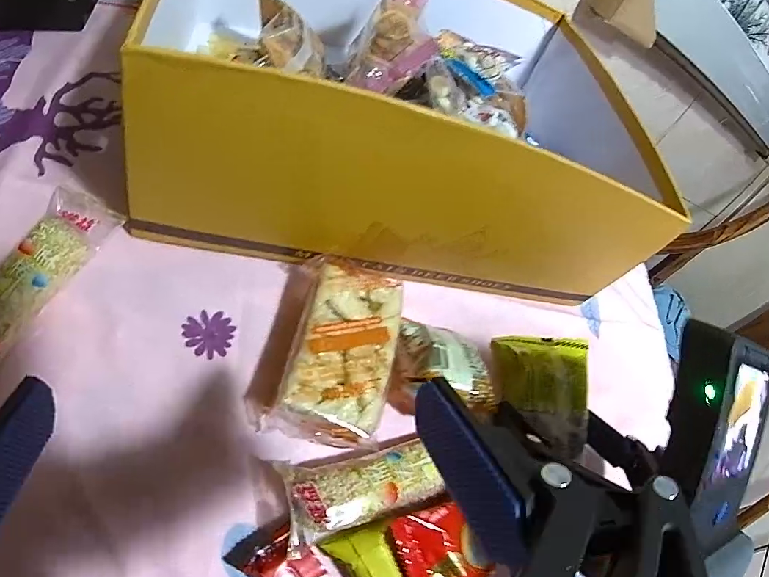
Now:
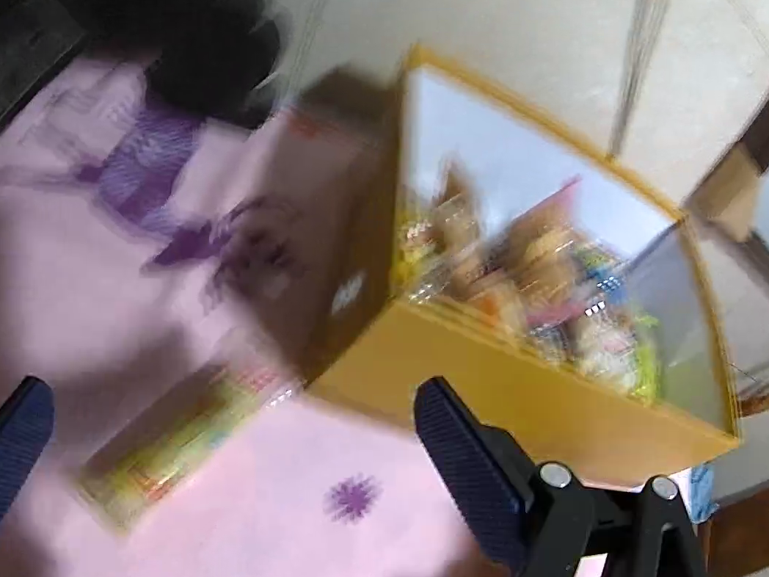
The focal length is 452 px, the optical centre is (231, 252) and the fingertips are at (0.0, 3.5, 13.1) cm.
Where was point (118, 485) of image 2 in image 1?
out of view
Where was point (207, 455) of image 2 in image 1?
[38, 301]
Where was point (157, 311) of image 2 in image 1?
out of view
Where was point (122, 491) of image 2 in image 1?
out of view
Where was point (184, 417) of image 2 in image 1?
[6, 266]
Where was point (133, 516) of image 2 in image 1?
out of view
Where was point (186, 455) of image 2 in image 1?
[14, 302]
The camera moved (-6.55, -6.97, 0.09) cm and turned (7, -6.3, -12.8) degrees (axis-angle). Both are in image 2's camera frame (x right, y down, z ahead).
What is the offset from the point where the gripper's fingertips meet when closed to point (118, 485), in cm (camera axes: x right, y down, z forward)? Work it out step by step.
Same point in image 1: out of view, so can't triangulate
Depth by eye ≈ 18.0 cm
Right of the camera ≈ -5.1 cm
Down from the camera ≈ 10.5 cm
From the fingertips = (right, down, depth) - fingertips = (-5.1, 10.5, 18.0) - (0.0, 3.5, 13.1) = (-5.1, 7.0, 4.9) cm
Between the fingers? no
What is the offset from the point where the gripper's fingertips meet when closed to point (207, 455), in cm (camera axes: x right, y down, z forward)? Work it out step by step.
Same point in image 1: (38, 301)
Lens distortion: too large to triangulate
Depth by eye ≈ 21.7 cm
Right of the camera ≈ -1.2 cm
Down from the camera ≈ 10.5 cm
From the fingertips = (right, down, depth) - fingertips = (-1.2, 10.5, 21.7) - (0.0, 3.5, 13.1) = (-1.2, 7.0, 8.6) cm
Between the fingers? no
